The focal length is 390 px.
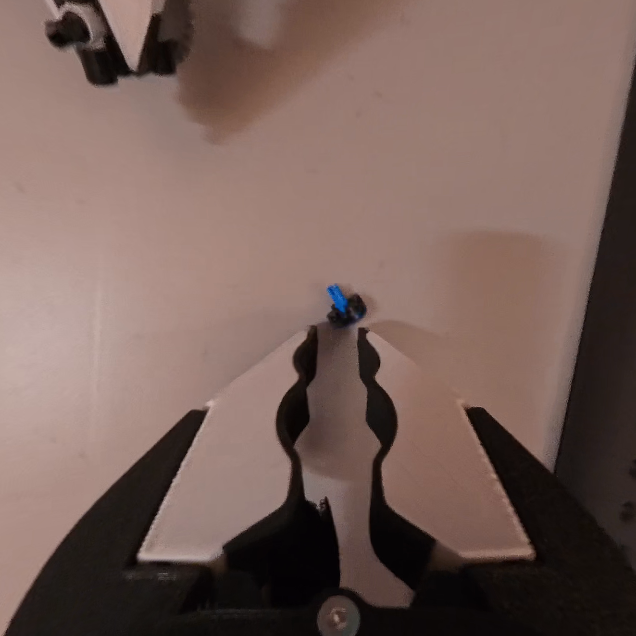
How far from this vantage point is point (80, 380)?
0.504ft

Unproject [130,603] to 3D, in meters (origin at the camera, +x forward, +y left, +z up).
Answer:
(0.053, 0.027, -0.042)

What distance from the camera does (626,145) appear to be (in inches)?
6.91

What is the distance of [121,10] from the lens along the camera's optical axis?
0.349ft

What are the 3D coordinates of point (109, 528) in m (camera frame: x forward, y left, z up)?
(0.065, 0.036, -0.037)

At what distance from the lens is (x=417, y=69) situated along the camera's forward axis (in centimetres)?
16.9

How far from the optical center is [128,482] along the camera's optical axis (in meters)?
0.07

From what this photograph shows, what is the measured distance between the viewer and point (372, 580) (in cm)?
16.9

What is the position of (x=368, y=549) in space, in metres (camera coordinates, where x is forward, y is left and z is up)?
(0.168, -0.025, -0.111)

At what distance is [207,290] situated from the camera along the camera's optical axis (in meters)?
0.16

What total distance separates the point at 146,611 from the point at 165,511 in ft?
0.06

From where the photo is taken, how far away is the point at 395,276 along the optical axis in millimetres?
169

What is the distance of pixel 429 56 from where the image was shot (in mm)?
169

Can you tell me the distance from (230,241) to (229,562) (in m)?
0.12
